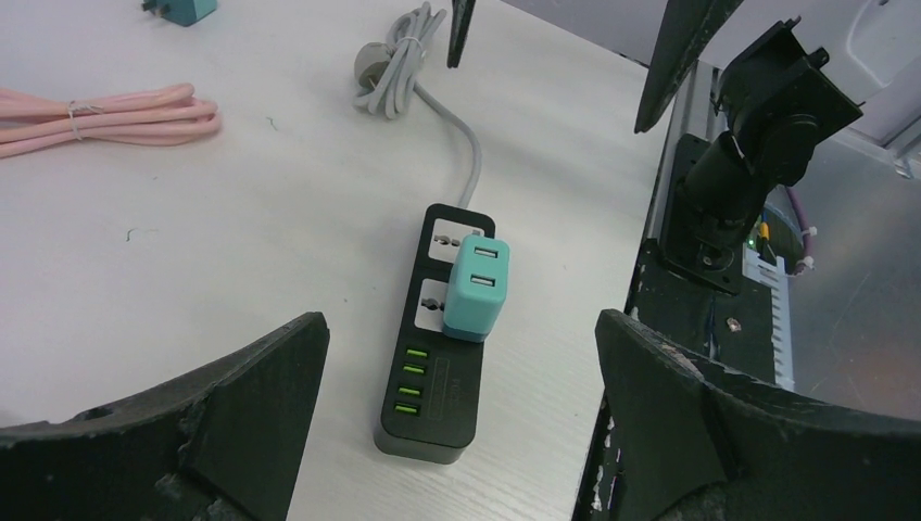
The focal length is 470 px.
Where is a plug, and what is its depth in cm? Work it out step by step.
Pixel: (475, 287)
Edges: (467, 340), (487, 237)
Size in the image = sqrt((487 - 467)^2 + (340 - 237)^2) = 105 px
Physical size: about 5.6 cm
Depth = focal length * physical size / size in the image = 470 * 5.6 / 105 = 25.1 cm
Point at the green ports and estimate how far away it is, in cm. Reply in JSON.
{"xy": [409, 391], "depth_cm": 24.2}
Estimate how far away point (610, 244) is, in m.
0.38
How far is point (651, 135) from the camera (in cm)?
49.2
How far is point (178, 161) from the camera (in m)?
0.33
